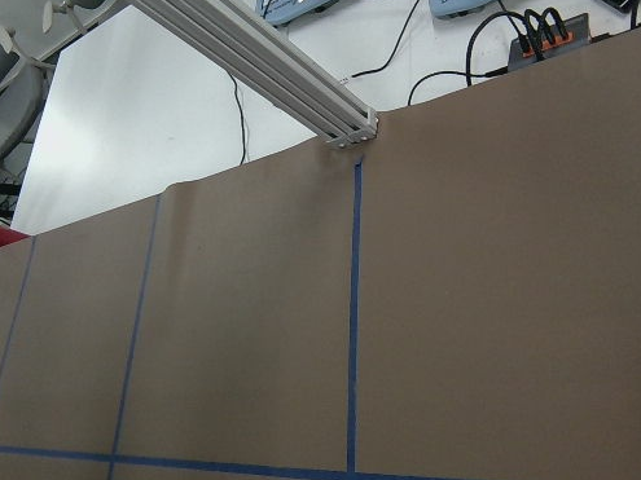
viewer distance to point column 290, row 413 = 0.663 metres.
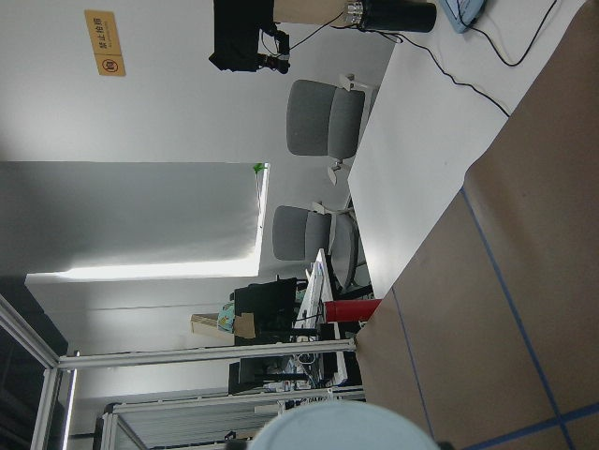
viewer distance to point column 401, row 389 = 1.070 metres.
